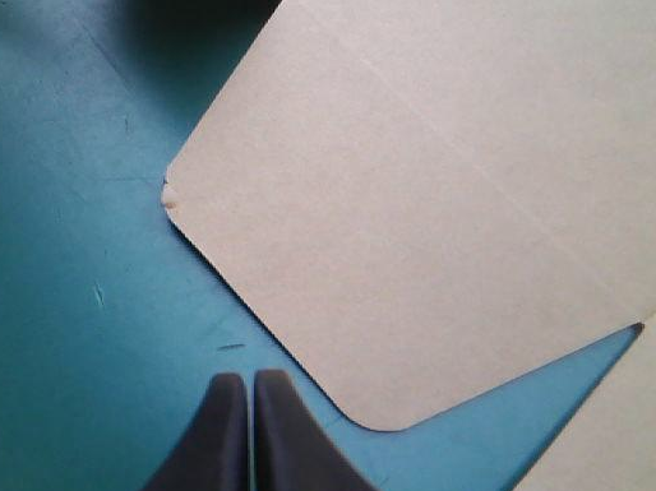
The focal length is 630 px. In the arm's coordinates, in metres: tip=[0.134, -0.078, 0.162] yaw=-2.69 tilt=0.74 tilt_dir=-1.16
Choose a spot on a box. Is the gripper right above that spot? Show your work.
Box: pixel (412, 208)
Where the gripper would land: (241, 454)
Gap right in the image ~ 0.066 m
Gap up in the image ~ 0.086 m
Image right, in the arm's axes = (cos(yaw), sin(yaw)) = (cos(-2.69), sin(-2.69)) = (-0.900, -0.436)
Image up, in the arm's axes = (-sin(yaw), cos(yaw)) = (0.436, -0.900)
Move = gap right * image right + gap up * image up = 0.066 * (-0.900, -0.436) + 0.086 * (0.436, -0.900) = (-0.022, -0.106) m
Target = tip + move = (0.134, -0.078) + (-0.022, -0.106) = (0.112, -0.184) m
Distance to move = sqrt((-0.022)**2 + (-0.106)**2) = 0.108 m
Lined up (within 0.02 m)? 0.108 >= 0.02, so no
